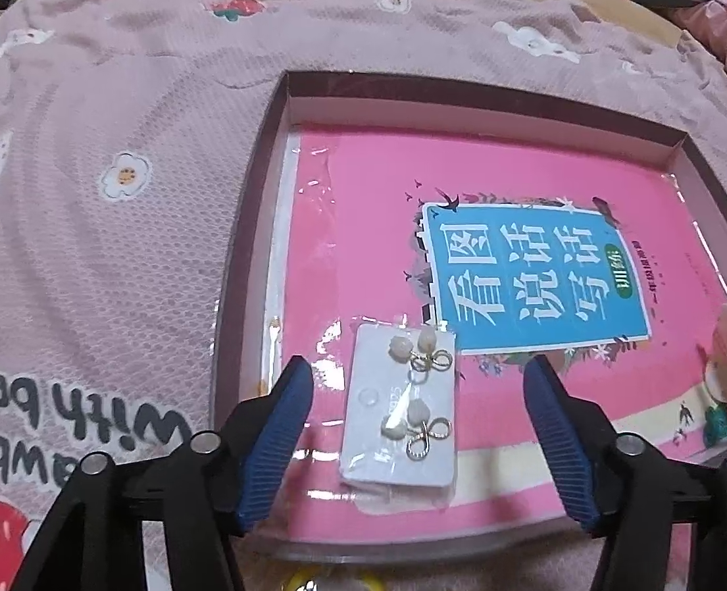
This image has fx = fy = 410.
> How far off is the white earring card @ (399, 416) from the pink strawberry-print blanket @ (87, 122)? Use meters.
roughly 0.27 meters
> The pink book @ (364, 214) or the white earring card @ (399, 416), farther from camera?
the pink book
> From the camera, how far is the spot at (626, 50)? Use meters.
roughly 0.35 meters
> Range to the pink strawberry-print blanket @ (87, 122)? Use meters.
roughly 0.21 meters
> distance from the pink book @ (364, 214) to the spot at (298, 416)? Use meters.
roughly 0.12 meters
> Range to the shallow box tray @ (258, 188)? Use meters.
roughly 0.17 meters
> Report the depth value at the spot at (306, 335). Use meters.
roughly 0.17 meters
